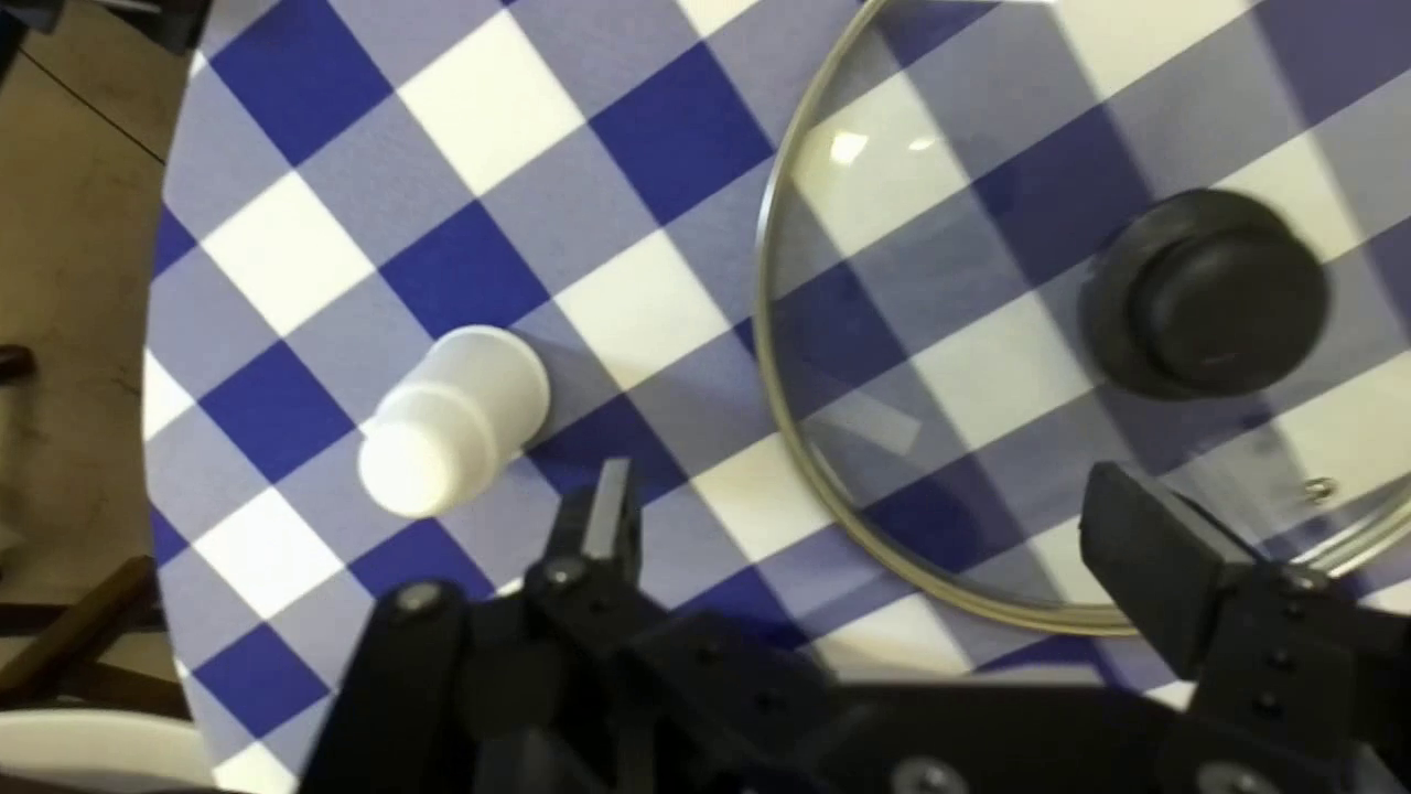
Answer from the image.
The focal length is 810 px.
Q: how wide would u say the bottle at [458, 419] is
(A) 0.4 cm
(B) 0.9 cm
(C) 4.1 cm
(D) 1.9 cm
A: (C) 4.1 cm
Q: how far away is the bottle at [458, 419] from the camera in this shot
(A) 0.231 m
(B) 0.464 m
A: (A) 0.231 m
